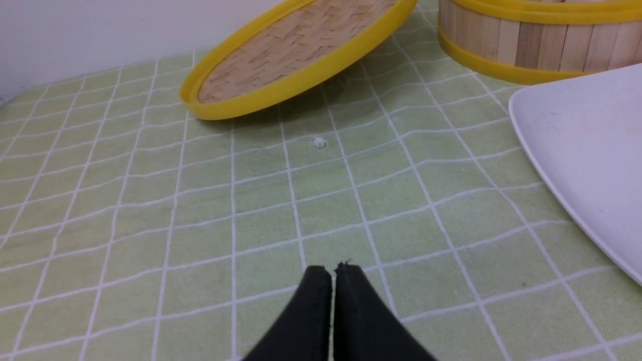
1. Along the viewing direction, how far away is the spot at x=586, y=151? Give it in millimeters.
327 mm
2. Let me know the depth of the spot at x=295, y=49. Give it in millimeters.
504 mm
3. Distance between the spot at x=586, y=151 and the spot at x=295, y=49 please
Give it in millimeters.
309 mm
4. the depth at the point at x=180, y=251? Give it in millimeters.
328 mm
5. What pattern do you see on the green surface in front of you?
It has a grid of pale lines crossing each other.
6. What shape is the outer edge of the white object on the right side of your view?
Curved and rounded
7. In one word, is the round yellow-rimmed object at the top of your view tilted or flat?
Tilted
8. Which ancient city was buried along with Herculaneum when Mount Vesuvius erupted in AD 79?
Pompeii was buried by the eruption of Mount Vesuvius in AD 79.
